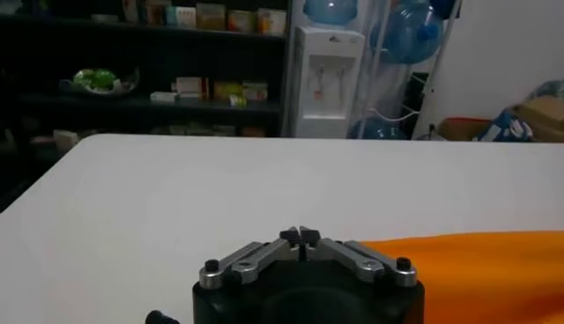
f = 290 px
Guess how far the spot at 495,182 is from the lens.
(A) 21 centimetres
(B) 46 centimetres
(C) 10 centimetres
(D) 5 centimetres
(B) 46 centimetres
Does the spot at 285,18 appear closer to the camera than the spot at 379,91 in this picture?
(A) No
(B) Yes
(B) Yes
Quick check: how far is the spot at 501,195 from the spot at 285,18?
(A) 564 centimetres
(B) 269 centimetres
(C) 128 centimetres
(C) 128 centimetres
